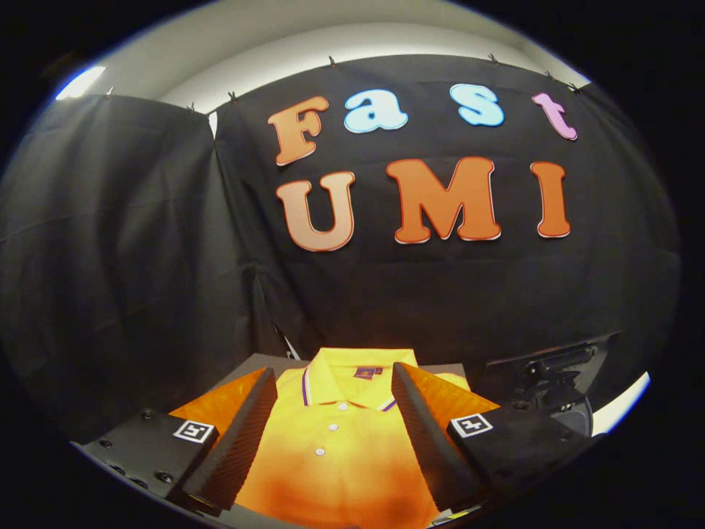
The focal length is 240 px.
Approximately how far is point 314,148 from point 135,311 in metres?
1.005

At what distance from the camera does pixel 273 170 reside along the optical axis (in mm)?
960

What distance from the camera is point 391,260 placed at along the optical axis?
0.883 metres

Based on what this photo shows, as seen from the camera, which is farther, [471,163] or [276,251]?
[276,251]

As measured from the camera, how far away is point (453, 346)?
0.873 meters

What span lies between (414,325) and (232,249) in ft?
2.887

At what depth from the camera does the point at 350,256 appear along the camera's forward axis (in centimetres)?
93.8

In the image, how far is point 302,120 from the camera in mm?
868

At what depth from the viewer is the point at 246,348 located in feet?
3.257

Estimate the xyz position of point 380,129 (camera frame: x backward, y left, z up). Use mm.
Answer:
(-781, -119, 590)

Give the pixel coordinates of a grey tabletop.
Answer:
[257, 364]

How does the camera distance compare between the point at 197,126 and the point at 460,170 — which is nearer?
the point at 460,170

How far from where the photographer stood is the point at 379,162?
80.9 cm

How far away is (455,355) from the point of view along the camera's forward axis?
0.878 metres

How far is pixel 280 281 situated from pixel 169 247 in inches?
21.59

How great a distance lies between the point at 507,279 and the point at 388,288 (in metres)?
0.461

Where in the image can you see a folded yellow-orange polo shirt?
(338,455)

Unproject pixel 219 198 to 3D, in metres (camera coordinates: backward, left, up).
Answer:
(-0.977, 0.622, 0.367)
